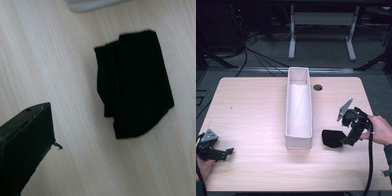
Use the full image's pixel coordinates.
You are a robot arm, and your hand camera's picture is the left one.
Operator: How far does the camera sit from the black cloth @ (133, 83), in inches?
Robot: 7.5
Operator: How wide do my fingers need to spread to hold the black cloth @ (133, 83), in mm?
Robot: 80
